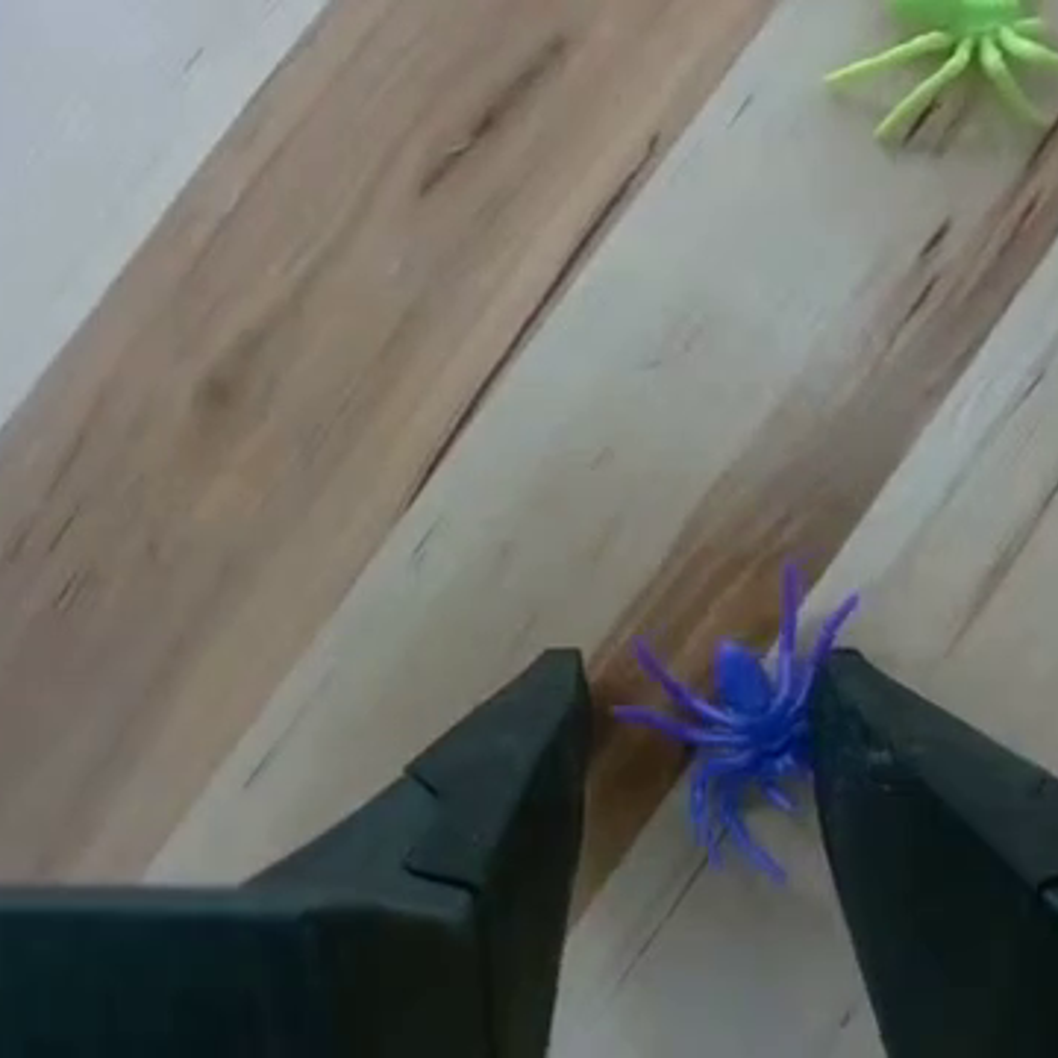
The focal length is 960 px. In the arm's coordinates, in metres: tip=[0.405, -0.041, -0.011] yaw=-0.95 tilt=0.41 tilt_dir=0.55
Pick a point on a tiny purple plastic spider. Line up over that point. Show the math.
Tiny purple plastic spider: at (739, 721)
Spot straight below the gripper: (708, 702)
Offset right in the picture ≈ 0.004 m
Offset up in the picture ≈ -0.002 m
Picture right, in the arm's axes = (cos(yaw), sin(yaw)) = (cos(-0.95), sin(-0.95)) = (0.582, -0.813)
Picture up, in the arm's axes = (-sin(yaw), cos(yaw)) = (0.813, 0.582)
Move = offset right × picture right + offset up × picture up = 0.004 × (0.582, -0.813) + (-0.002) × (0.813, 0.582) = (0.001, -0.004) m
Goal = tip + move = (0.405, -0.041) + (0.001, -0.004) = (0.406, -0.045) m
Length of the move = √(0.001² + (-0.004)²) = 0.004 m
Lined up already (within 0.02 m)? 0.004 < 0.02, so yes
